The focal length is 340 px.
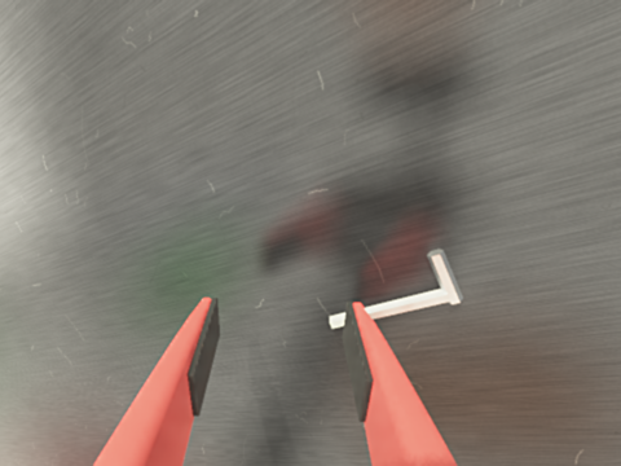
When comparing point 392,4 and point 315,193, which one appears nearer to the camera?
point 392,4

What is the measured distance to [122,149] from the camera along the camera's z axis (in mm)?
137

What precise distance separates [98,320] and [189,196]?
0.334 feet

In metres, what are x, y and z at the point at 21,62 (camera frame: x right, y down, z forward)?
(-0.122, -0.072, 0.134)

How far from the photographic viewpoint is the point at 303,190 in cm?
12.4

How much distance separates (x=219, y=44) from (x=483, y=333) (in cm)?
13.4

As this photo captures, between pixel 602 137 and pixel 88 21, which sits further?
pixel 88 21

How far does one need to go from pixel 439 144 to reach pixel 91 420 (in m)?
0.264

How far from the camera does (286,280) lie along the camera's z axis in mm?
139

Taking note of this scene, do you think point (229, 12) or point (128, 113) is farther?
point (128, 113)

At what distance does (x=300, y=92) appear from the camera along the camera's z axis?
0.368ft

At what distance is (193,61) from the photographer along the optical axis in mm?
117

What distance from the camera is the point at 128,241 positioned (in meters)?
0.153

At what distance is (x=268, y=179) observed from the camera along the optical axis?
0.125m

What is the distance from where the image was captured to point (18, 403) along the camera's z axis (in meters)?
0.238

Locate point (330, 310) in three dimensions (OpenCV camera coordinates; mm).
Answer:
(8, 31, 139)

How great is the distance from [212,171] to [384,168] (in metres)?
0.064
